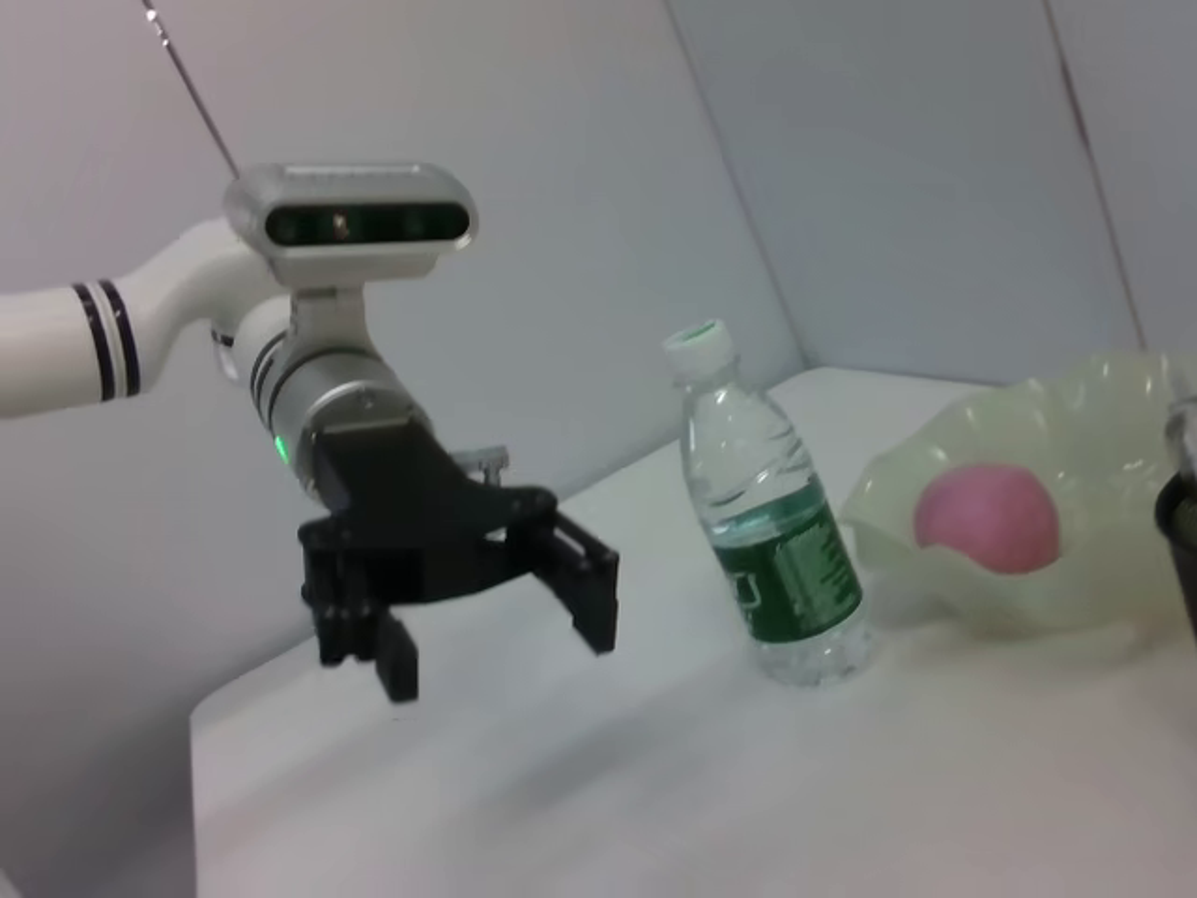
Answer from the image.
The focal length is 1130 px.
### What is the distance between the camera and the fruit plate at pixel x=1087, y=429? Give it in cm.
60.8 centimetres.

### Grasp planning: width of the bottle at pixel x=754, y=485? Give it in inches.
2.2 inches.

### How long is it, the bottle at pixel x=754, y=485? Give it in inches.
7.1 inches.

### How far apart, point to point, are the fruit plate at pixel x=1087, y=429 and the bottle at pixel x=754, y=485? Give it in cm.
21.5 centimetres.

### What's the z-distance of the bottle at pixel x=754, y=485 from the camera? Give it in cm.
51.0 centimetres.

